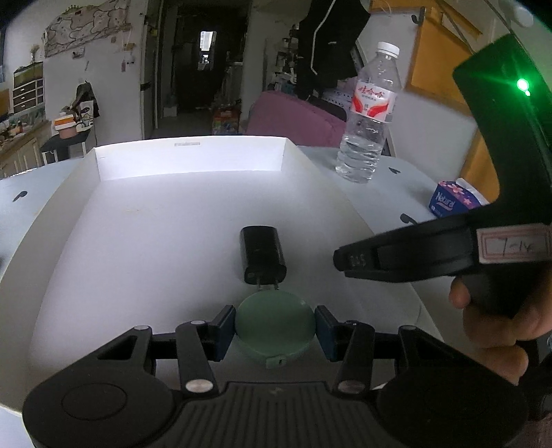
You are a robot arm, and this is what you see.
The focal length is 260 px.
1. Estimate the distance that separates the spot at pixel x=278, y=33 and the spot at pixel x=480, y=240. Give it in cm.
260.0 centimeters
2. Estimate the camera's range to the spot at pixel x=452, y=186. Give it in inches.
12.2 inches
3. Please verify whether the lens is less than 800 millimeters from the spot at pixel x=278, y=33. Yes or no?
No
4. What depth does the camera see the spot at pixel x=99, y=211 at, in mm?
237 millimeters
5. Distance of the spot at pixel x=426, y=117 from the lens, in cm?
45.8 centimeters
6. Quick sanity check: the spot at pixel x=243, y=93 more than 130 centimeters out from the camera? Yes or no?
Yes
